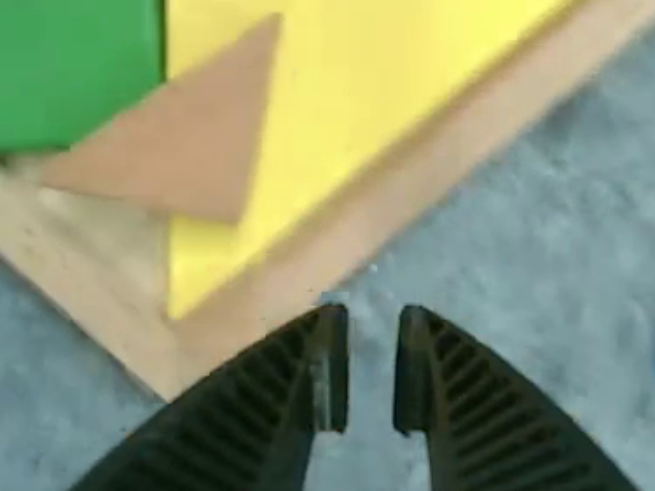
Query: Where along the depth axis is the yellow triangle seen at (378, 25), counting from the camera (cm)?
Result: 12.1 centimeters
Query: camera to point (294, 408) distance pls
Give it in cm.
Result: 10.3 centimeters
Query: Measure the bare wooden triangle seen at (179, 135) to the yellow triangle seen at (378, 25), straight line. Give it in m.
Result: 0.035 meters
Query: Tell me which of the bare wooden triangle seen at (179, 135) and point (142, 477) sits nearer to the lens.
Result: point (142, 477)
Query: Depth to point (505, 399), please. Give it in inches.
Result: 4.0 inches
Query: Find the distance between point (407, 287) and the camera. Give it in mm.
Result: 147 millimeters
